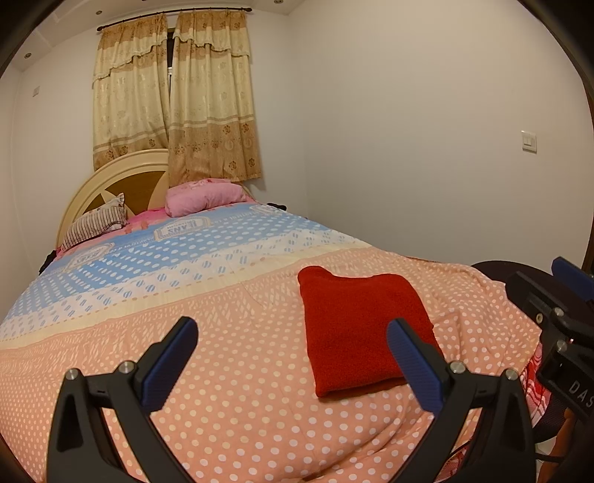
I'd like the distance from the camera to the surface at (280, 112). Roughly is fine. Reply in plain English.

Looks like 1.9 m.

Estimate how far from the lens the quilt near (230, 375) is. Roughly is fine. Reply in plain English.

Its depth is about 0.3 m.

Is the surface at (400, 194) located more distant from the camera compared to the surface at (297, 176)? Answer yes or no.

no

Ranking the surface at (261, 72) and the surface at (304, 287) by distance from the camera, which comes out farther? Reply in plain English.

My answer is the surface at (261, 72).

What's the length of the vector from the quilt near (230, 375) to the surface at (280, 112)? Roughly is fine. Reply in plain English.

That's roughly 2.2 m.

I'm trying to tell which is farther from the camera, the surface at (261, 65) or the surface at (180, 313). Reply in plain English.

The surface at (261, 65) is farther.

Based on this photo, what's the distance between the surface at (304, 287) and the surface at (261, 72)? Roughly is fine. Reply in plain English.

Just about 2.2 m.

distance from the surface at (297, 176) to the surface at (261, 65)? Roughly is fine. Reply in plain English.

I'd say 1.2 m.

